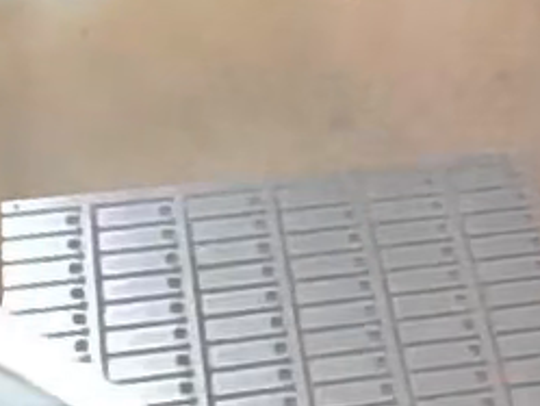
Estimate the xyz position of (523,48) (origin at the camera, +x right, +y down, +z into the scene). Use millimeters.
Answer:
(103, -63, 499)

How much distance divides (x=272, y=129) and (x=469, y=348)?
11.4cm

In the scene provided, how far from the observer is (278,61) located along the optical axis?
487 mm

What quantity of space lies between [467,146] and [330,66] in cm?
6.4

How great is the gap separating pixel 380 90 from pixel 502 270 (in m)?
0.092

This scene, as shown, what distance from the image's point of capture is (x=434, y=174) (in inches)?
18.10

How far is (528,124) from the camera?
47.7 cm

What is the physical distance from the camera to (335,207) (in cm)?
45.0

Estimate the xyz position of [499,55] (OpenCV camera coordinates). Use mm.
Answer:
(93, -60, 496)

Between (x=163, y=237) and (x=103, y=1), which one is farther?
(x=103, y=1)

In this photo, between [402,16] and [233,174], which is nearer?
[233,174]

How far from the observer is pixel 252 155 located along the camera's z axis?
460 mm

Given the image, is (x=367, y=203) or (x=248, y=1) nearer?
(x=367, y=203)

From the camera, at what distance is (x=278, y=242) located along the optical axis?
44.0cm

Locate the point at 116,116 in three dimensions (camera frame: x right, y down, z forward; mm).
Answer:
(-57, -32, 468)

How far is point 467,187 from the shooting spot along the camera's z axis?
0.456 meters

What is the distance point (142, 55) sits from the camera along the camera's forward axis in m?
0.485

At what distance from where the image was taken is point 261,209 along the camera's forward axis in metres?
0.448

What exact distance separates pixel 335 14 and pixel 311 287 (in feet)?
0.431

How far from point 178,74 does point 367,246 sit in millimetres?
103

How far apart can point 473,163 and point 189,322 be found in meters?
0.125
